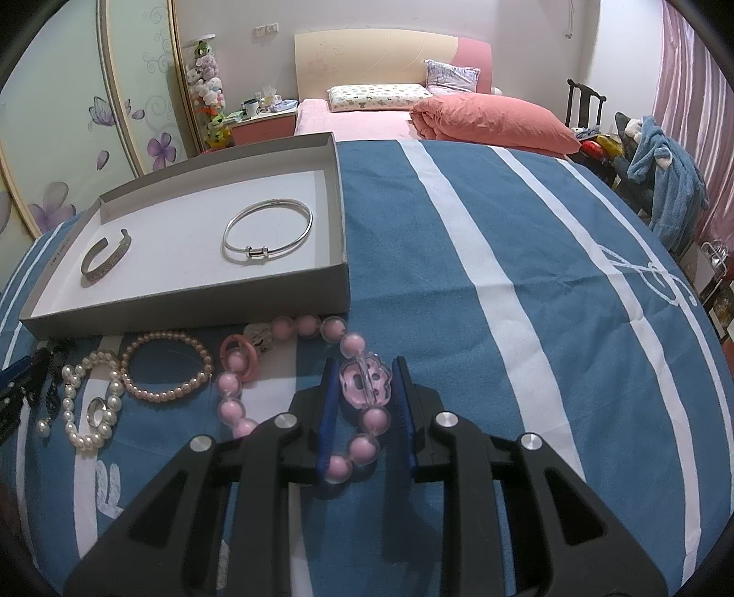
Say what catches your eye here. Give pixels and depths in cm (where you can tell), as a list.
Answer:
- pink bead bracelet [363, 391]
- tray [184, 312]: 13.1 cm

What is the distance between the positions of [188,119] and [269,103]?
0.689 meters

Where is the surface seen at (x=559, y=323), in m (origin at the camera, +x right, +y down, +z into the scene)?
(0.120, 0.015, 0.145)

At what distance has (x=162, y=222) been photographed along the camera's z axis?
222 millimetres

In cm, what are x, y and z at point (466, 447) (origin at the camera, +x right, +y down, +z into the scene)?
(2.7, 4.0, 6.6)

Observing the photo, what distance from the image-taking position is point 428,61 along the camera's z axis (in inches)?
57.53

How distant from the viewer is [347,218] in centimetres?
20.9

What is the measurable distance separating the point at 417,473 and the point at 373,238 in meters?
0.156

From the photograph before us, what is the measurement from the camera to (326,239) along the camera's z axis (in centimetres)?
18.9

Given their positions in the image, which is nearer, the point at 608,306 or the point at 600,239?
the point at 608,306

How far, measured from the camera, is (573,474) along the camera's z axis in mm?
49

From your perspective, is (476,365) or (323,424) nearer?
(323,424)

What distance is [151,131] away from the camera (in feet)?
3.668

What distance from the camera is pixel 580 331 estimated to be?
0.140 meters

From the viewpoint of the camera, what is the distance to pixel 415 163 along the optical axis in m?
0.276

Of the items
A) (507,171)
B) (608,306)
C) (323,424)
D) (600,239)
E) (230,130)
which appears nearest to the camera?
(323,424)

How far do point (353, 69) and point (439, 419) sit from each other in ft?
7.255

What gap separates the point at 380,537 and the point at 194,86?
230.7 cm
